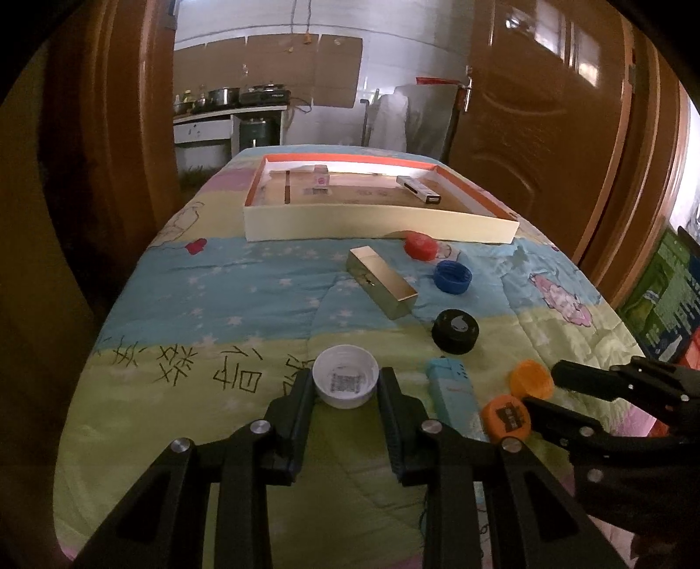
### Work out how far point (505, 152) is from the camera's viewpoint. Measure in centimetres. No need to be exact. Digits only.
70

### Work out how far point (152, 384) is from the camera's viewpoint. Measure in centimetres. No need to be exact. Digits only.
11

### Work out how far point (382, 471) is from the camera's viewpoint. Measure in centimetres. No need to be exact. Digits only.
10

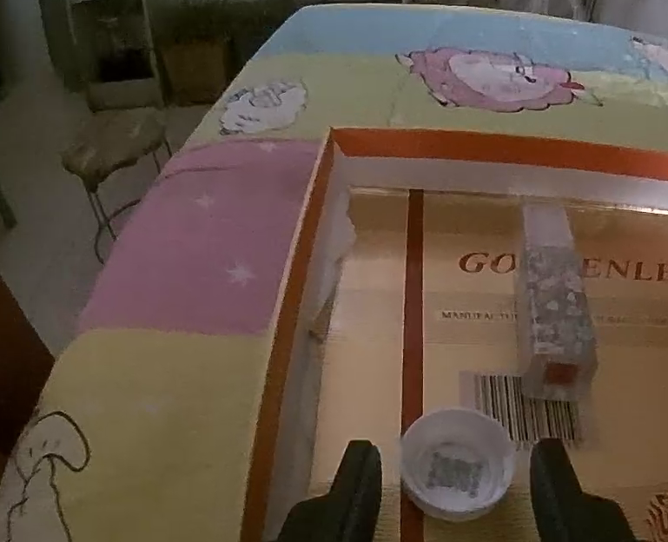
### Work out how far point (423, 261) is from the camera's viewpoint. Measure in centimetres. No need to be exact. Digits only.
20

### Work out how far point (60, 215) is from the camera's viewpoint. Measure in centimetres. No need to be exact. Digits only.
138

### Work out how far point (489, 267) is from the camera's viewpoint. Measure in centimetres. No need to be exact. Digits only.
20

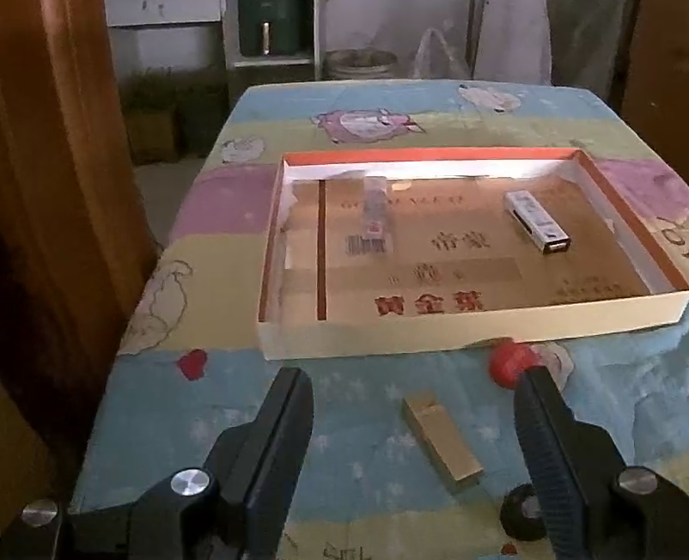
### Work out how far point (127, 94) is from the camera's viewpoint. Measure in centimetres. No need to be exact. Digits only.
192

### Work out how far point (357, 20) is from the camera's viewpoint. Measure in centimetres. No need to be exact. Digits only.
206

### Work out how far point (26, 445) is from the camera's viewpoint. Measure in centimetres. No need to be exact. Digits only.
25

